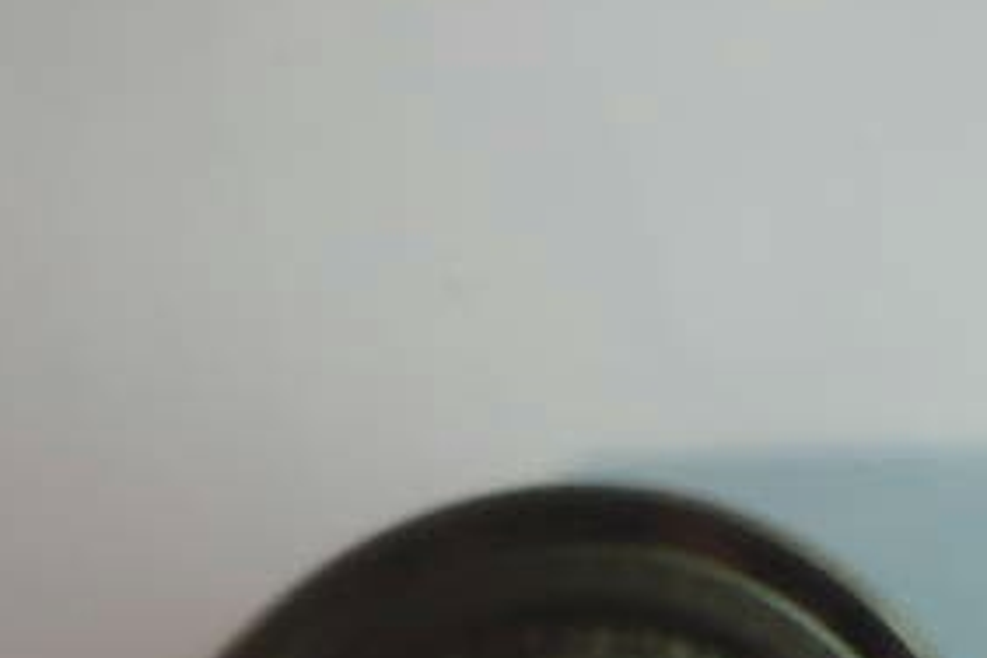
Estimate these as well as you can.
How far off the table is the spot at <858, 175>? 0 cm.
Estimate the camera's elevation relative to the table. 18 cm.
